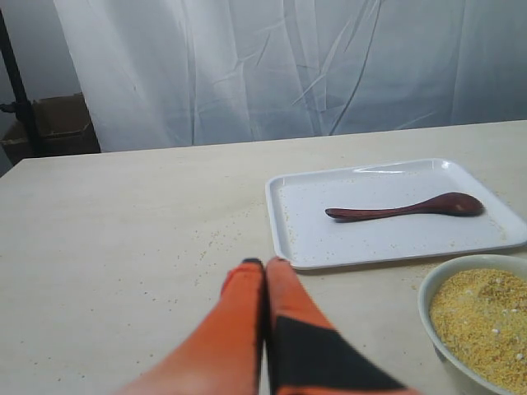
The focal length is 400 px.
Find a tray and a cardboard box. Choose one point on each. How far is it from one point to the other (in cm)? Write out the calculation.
Tray: pixel (297, 239), depth ≈ 46.7 cm
Cardboard box: pixel (58, 124), depth ≈ 97.4 cm
Difference in the image plane ≈ 56.4 cm
Depth difference = 97.4 − 46.7 = 50.7 cm
Straight-line distance = √(difference in the image plane² + depth difference²) = √(56.4² + 50.7²) = 75.8 cm
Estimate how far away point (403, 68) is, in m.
0.793
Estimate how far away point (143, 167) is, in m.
0.681
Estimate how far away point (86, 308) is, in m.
0.408
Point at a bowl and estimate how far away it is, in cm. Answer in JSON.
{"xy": [425, 306], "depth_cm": 32.1}
